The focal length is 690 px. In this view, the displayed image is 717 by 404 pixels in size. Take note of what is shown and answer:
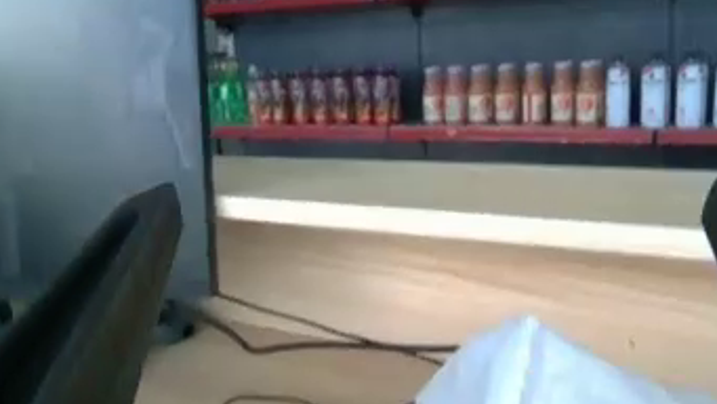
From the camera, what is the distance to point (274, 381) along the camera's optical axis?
533mm

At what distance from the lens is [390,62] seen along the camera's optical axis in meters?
2.035

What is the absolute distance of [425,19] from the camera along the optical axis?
6.380 feet

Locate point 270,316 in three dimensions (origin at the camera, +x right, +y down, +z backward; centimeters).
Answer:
(-7.6, 10.0, -59.7)

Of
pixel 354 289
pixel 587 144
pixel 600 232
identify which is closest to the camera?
pixel 600 232

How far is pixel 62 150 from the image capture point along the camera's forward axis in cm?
47.4

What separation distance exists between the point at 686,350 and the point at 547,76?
146.3 centimetres

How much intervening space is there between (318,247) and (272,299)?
3.00 inches

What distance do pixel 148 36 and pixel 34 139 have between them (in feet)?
0.357

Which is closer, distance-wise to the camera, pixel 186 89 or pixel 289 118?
pixel 186 89

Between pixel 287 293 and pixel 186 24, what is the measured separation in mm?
240

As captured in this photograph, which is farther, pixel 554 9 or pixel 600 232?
pixel 554 9

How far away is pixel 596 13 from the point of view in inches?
68.54

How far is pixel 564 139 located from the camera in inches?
66.66

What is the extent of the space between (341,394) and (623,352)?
0.666ft

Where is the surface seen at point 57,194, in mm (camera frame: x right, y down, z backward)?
(-203, -4, -478)

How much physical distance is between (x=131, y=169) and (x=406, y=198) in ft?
0.595

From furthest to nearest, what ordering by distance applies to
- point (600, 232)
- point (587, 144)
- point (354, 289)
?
point (587, 144) → point (354, 289) → point (600, 232)

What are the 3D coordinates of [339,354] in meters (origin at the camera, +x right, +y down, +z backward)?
(-0.015, 0.124, -0.551)

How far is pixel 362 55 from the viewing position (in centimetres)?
207.1

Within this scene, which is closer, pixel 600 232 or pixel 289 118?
pixel 600 232

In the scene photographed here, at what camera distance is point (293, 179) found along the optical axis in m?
0.538

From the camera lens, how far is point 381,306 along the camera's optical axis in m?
0.541
